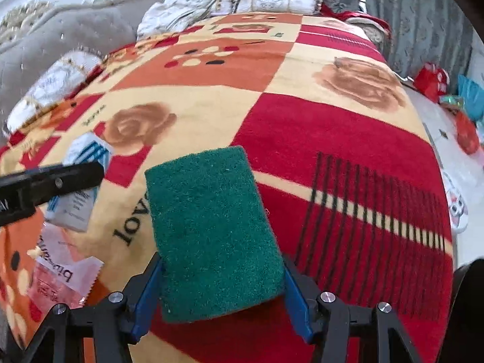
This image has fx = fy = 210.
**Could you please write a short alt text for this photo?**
A black and blue robotic gripper holds a green scouring pad above a colourful patterned bedspread.

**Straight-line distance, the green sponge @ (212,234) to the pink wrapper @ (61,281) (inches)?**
4.7 inches

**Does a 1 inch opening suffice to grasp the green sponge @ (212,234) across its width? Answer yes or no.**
no

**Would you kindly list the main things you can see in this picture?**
I can see a green scouring pad, a gripper, a pink packet, a small white and blue packet, a patterned bedspread, pillows and a grey curtain.

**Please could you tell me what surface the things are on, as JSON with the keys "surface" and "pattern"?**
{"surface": "bed", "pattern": "red, orange and cream patches with roses"}

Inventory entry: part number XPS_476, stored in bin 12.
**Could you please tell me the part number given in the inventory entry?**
The part number in the inventory entry is XPS_476.

